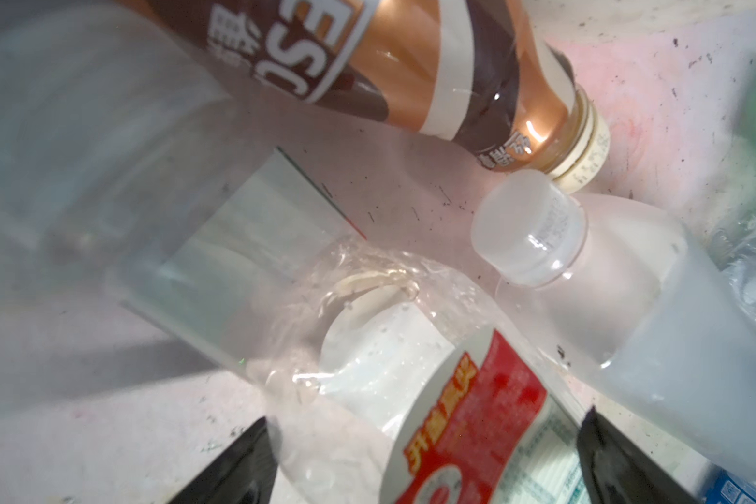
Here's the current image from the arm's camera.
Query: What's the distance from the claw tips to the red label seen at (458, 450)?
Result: I'd put it at 2.6 centimeters.
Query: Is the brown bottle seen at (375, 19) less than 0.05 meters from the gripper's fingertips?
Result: no
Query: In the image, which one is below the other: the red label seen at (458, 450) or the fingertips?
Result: The red label seen at (458, 450) appears below the fingertips in the image.
